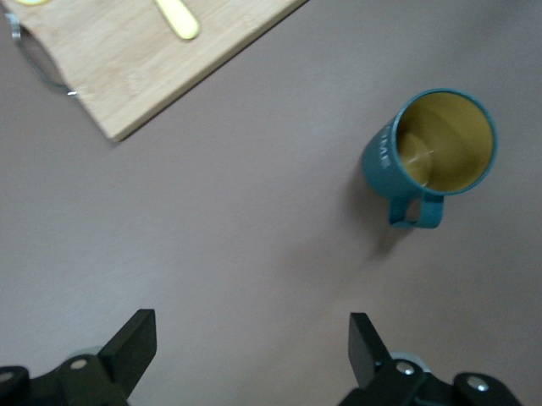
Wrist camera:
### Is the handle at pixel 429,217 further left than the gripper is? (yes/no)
No

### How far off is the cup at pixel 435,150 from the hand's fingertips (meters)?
0.268 meters

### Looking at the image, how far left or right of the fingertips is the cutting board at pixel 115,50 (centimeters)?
15.2 centimeters left

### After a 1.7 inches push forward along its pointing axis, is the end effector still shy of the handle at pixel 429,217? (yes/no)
Yes

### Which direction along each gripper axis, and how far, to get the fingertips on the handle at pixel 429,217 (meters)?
0.134 meters right, then 0.045 meters up, then 0.099 meters forward

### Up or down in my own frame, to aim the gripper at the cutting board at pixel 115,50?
Up

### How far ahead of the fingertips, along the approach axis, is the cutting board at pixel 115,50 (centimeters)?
18.8 centimeters

